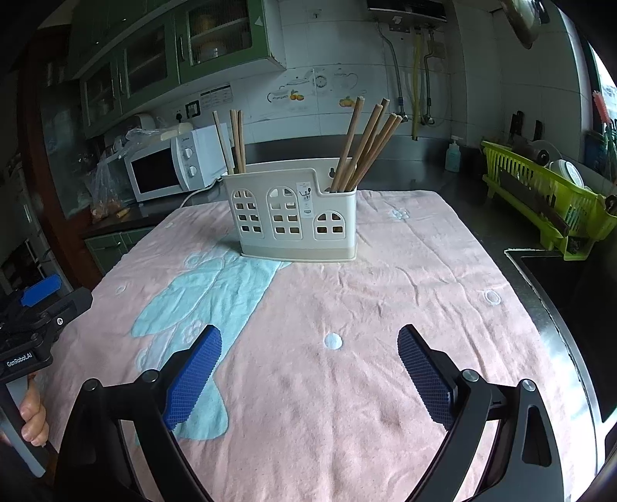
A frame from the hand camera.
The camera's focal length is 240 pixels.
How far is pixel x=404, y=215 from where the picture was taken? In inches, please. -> 18.4 in
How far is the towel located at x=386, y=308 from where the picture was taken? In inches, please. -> 10.7 in
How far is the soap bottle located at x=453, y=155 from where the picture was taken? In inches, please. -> 31.5 in
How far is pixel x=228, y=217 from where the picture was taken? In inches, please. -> 21.8 in
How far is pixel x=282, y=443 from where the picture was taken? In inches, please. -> 6.3 in
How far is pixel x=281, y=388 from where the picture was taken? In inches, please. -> 8.1 in
